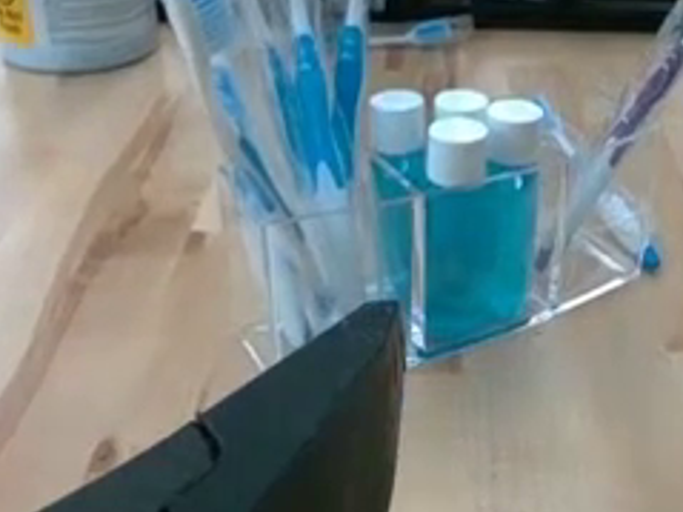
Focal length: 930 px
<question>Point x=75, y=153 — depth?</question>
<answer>About 56.4 centimeters.</answer>
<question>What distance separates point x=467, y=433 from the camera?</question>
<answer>About 35.7 centimeters.</answer>
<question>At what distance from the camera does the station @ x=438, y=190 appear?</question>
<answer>About 35.7 centimeters.</answer>
